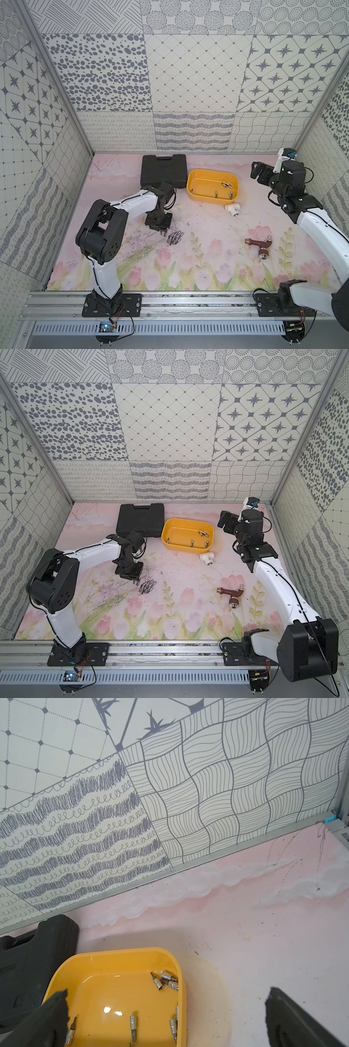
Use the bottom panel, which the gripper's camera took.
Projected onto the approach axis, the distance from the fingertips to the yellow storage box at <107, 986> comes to 8 in.
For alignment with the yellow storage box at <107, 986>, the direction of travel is left.
